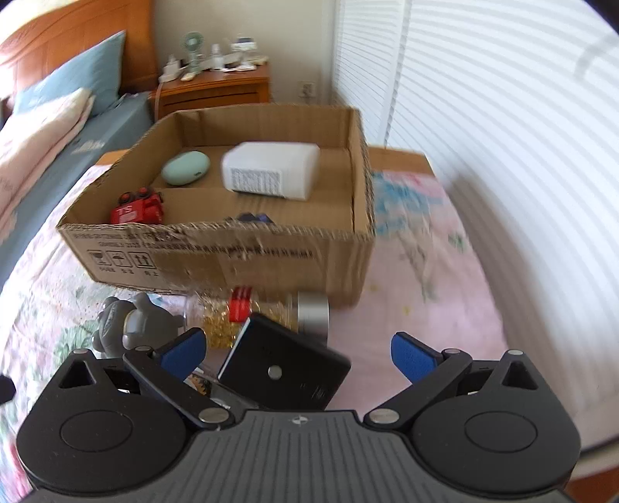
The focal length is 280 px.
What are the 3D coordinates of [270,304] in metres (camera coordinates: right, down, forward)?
(-0.018, 0.025, 0.178)

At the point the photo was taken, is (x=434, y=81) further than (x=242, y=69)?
No

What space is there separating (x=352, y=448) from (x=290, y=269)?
0.468 feet

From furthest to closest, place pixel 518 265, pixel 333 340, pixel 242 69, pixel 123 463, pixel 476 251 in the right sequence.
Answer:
pixel 242 69, pixel 476 251, pixel 518 265, pixel 333 340, pixel 123 463

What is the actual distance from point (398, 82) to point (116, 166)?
0.646 metres

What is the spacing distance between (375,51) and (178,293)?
2.940 feet

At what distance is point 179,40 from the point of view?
0.967m

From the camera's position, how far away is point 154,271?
20.4 centimetres

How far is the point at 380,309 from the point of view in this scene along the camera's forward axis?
0.722 ft

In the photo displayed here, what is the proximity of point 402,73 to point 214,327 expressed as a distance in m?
0.686

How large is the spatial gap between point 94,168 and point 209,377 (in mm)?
425

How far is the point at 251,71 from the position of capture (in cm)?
96.4

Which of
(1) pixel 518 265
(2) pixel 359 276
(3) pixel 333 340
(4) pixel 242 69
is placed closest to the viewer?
(2) pixel 359 276

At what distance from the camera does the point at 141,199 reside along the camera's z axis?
9.55 inches

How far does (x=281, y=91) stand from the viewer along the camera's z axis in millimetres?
1292

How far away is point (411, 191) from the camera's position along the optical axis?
320 mm

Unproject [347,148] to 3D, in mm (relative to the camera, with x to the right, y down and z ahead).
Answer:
(65, -156, 363)

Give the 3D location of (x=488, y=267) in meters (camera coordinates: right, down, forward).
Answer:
(0.297, 0.003, 0.386)

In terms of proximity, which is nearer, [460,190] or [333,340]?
[333,340]

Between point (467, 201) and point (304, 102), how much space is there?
122.6cm

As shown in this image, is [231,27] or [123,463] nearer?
[123,463]

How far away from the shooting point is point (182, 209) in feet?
0.897

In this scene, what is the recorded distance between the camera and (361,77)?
0.881 metres
